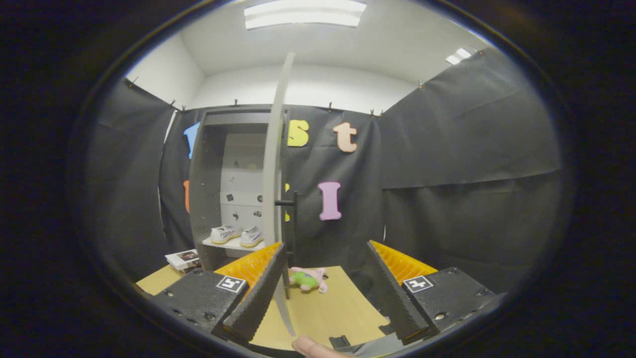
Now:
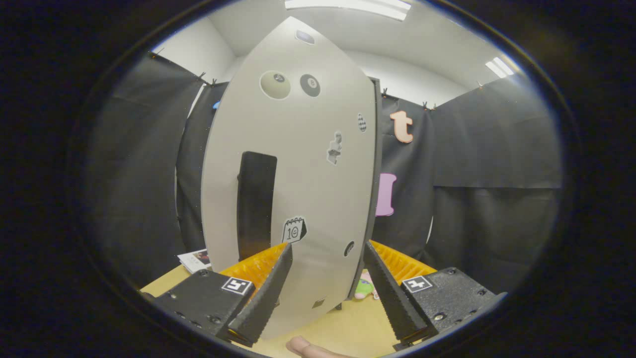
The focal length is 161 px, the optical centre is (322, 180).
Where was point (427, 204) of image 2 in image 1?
[377, 206]
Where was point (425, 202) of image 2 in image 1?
[374, 205]
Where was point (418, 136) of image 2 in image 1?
[363, 144]
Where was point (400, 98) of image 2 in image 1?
[345, 110]
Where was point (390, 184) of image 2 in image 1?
[335, 191]
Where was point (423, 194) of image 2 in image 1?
[371, 197]
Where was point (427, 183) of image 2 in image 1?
[375, 187]
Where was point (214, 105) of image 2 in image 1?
[185, 131]
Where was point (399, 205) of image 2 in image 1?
[348, 209]
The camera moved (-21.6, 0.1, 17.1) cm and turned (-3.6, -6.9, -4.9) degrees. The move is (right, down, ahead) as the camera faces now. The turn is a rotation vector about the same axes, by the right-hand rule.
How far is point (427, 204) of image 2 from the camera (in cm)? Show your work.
Match in image 1: (377, 206)
Lens distortion: too large to triangulate
Depth ≈ 98.7 cm
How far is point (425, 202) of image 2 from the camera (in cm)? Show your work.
Match in image 1: (374, 205)
Lens distortion: too large to triangulate
Depth ≈ 98.9 cm
